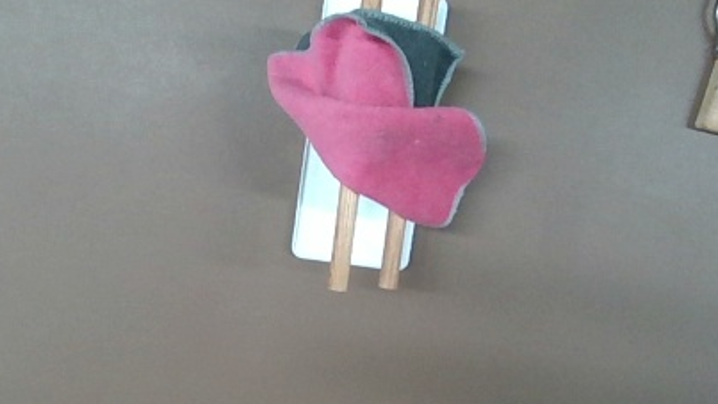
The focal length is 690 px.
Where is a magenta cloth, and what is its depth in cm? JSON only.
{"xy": [408, 157], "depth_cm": 49.6}
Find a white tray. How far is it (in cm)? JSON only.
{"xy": [314, 234], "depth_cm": 61.7}
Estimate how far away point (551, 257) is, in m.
0.63
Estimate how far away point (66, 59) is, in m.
0.61
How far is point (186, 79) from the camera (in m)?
0.61
